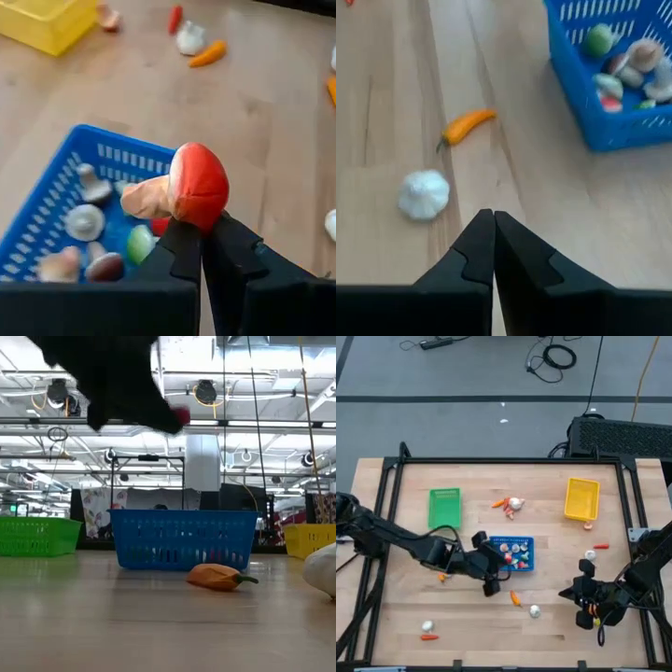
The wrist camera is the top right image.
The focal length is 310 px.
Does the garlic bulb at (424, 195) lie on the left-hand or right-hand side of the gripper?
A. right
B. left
B

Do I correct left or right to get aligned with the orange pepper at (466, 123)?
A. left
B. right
A

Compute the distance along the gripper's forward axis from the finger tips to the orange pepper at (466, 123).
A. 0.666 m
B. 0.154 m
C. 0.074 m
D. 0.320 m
B

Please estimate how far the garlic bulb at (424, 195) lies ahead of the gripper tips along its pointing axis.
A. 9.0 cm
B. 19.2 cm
A

